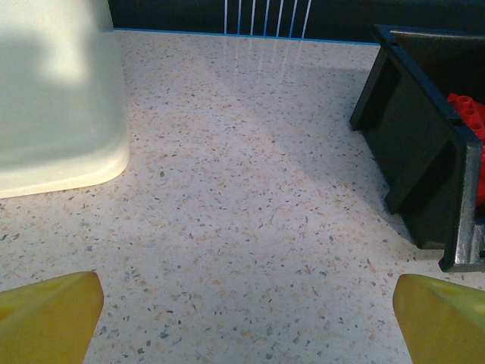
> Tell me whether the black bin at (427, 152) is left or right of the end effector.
Right
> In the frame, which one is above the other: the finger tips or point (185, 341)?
The finger tips
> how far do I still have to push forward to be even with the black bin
About 9.2 cm
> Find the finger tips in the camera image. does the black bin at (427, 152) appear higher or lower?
Higher
